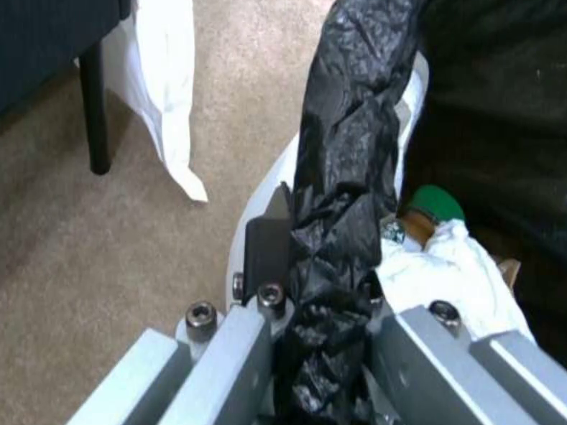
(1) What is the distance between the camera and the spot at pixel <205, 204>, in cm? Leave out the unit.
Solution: 52.5
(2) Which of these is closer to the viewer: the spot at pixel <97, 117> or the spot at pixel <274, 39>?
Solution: spot at pixel <97, 117>
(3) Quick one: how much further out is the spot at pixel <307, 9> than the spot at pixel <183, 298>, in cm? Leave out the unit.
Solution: 36.4
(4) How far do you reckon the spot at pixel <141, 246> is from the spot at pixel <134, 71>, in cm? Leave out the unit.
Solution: 17.2
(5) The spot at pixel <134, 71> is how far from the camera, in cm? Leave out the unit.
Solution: 42.8
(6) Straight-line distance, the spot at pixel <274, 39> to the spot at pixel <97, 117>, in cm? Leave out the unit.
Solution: 41.8
